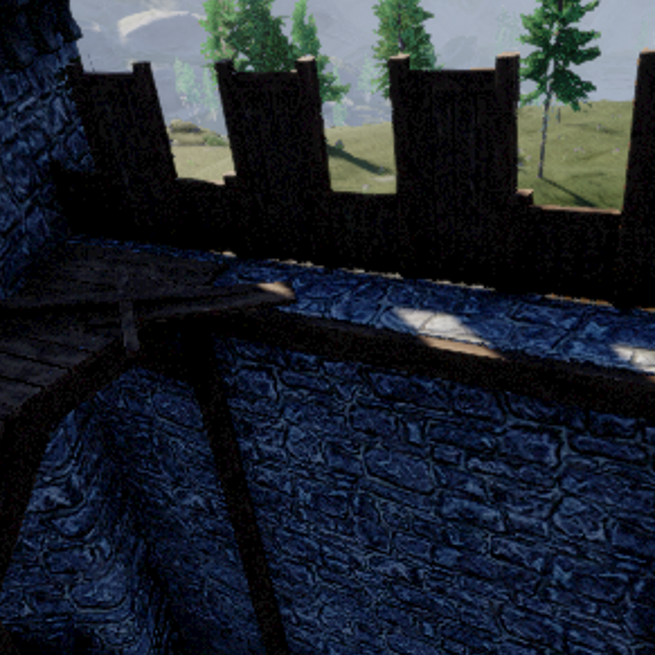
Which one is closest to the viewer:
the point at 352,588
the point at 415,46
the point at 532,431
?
the point at 532,431

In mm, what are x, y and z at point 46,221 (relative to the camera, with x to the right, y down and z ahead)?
(-3387, -1235, 8934)

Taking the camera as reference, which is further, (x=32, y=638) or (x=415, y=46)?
(x=415, y=46)

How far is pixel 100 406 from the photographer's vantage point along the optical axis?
31.7 feet

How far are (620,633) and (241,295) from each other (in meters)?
5.01

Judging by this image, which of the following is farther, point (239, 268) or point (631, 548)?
point (239, 268)

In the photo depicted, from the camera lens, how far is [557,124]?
5994 centimetres

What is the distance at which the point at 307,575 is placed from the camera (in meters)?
9.12

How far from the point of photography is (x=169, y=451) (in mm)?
9327

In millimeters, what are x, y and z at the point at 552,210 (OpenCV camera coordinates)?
(1926, -973, 6231)

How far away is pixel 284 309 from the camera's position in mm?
7055

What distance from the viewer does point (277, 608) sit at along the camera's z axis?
9.90 m

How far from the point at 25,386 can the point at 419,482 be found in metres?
3.83

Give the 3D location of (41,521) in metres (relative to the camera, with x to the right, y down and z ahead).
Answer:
(-3.54, 2.43, 8.81)

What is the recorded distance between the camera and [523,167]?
1915 inches

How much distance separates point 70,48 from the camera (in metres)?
10.5

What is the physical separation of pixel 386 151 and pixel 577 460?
55020 millimetres

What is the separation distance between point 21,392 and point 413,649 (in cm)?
572

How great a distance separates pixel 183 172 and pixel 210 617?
51306 mm

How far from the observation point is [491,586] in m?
7.44

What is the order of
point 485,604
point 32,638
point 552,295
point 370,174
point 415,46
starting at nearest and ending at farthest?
point 552,295
point 485,604
point 32,638
point 370,174
point 415,46

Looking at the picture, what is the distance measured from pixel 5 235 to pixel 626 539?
6.95 metres
